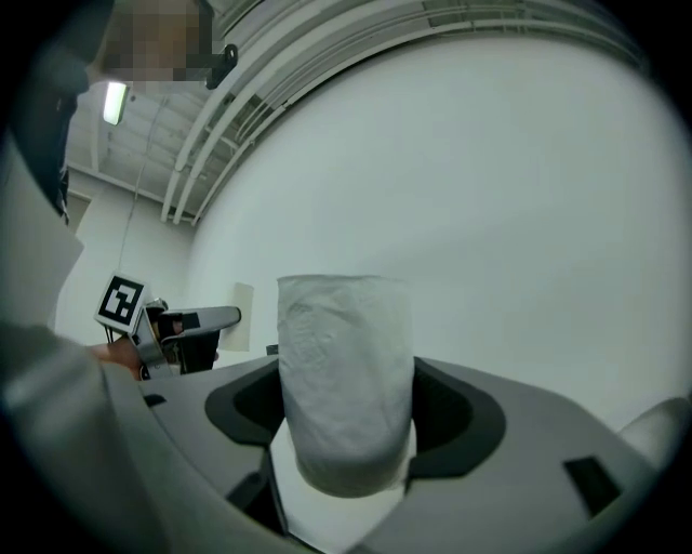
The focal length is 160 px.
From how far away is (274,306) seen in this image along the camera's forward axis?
17.41 inches

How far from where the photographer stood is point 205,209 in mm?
1500

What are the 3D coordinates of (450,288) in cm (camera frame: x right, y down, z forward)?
(15.7, 1.7, 22.5)

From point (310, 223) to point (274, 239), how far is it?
0.17m

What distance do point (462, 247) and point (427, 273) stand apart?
7.0 centimetres

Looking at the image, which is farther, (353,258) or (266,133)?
(266,133)

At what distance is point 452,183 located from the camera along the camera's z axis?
9.72 inches

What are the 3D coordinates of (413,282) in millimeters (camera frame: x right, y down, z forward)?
(109, 10, 258)

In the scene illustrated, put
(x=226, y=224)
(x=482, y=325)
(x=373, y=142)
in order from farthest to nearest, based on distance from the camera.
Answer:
(x=226, y=224) > (x=373, y=142) > (x=482, y=325)

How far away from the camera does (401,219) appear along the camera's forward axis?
29.1 centimetres

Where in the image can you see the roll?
(347, 379)

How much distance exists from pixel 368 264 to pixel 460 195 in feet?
0.70

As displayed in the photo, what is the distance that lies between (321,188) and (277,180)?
13.09 inches

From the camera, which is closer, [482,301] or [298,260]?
[482,301]

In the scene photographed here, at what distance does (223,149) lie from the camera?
116.8 cm

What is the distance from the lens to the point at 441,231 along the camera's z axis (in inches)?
9.72

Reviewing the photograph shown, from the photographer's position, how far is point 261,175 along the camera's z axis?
2.436ft

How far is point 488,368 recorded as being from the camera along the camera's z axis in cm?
17.0
